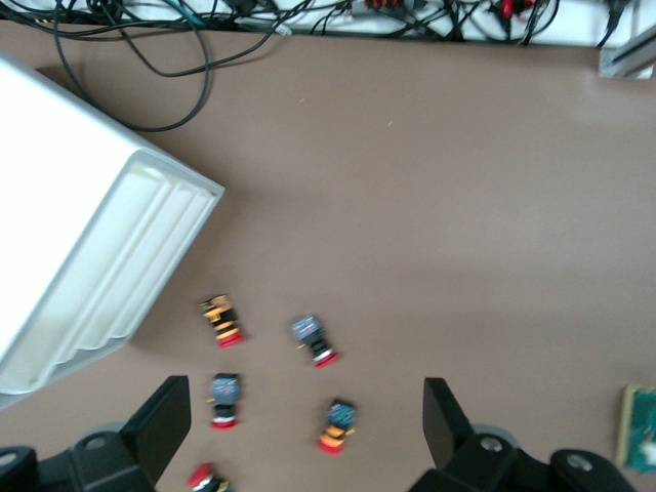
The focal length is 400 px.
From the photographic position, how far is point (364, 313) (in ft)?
2.046

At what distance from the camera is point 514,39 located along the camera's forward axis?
621mm

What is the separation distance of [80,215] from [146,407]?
0.859 feet

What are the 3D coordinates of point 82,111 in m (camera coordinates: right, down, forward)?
(-0.210, -0.117, 0.332)

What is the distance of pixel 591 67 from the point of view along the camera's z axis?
0.621 metres

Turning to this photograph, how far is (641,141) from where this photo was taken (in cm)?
62.6

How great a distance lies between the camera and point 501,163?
623mm

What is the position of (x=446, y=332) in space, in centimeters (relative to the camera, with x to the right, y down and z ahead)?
(18.2, 13.0, 62.7)

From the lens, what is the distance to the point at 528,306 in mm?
628

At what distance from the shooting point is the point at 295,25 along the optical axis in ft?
2.022

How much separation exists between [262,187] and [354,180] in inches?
5.59

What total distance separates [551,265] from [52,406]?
2.688 feet

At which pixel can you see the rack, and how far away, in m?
(92, 267), 0.381 m

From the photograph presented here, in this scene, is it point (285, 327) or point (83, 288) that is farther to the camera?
point (285, 327)

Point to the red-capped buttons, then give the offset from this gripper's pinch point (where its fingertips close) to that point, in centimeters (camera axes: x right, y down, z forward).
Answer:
(313,340), offset (-1.7, 7.3, 43.1)

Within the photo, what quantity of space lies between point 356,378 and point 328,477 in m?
0.165

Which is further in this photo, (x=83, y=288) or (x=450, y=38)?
(x=450, y=38)

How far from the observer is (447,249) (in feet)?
2.048
